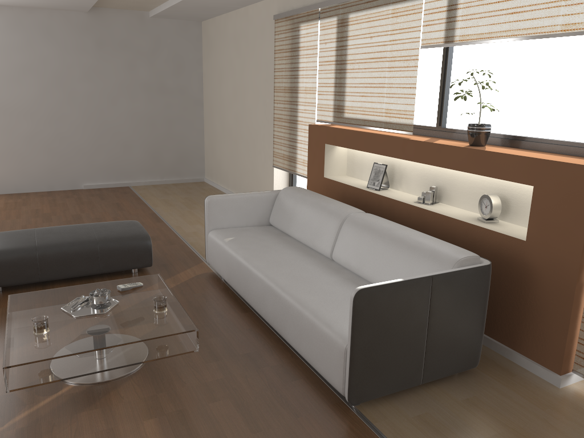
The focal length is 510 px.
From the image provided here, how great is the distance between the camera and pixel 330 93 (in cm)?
469

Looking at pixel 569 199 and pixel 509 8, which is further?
pixel 509 8

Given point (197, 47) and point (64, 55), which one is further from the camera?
point (197, 47)

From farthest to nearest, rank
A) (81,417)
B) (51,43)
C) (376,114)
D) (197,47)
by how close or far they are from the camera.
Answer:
1. (197,47)
2. (51,43)
3. (376,114)
4. (81,417)

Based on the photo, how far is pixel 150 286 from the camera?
10.6ft

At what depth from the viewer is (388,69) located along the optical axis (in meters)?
3.92

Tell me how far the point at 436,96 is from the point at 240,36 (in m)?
3.49

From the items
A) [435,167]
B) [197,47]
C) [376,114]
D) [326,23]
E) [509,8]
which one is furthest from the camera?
[197,47]

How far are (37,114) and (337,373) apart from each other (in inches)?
252

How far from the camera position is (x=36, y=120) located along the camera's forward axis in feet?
23.4

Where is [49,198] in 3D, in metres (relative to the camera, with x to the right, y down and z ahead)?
(-3.34, -0.29, 6.97)

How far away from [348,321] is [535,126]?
1717mm

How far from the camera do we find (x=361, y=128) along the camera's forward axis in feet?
14.9

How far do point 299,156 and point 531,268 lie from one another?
9.78 ft

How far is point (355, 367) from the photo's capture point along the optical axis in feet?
7.87

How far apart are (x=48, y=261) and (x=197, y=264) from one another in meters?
1.20

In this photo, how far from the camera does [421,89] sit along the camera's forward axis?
13.1ft

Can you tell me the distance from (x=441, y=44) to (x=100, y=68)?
220 inches

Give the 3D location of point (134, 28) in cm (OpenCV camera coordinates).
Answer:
(-231, -281, 744)

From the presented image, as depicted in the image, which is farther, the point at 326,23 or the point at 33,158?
the point at 33,158

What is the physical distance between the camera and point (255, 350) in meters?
3.05

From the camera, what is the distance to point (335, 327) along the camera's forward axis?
100 inches

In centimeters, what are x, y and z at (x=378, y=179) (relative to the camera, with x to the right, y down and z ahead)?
(72, -33, 420)
